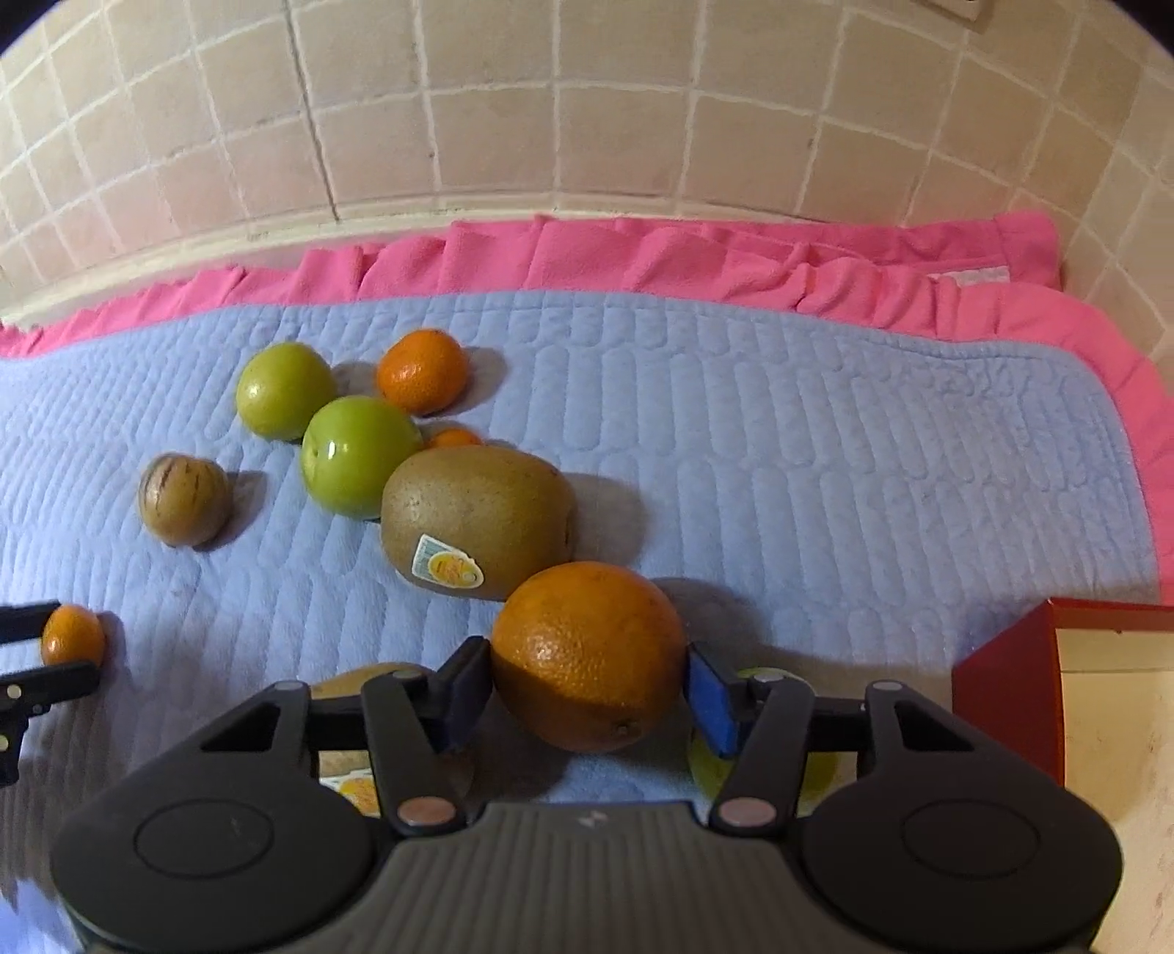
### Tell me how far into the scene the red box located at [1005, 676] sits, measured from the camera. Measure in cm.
It's 14.3 cm away.

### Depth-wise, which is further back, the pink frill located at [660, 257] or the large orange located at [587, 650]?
The pink frill, by depth.

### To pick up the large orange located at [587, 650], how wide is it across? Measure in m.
Something like 0.046 m.

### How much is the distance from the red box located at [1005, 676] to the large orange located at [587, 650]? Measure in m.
Close to 0.148 m.

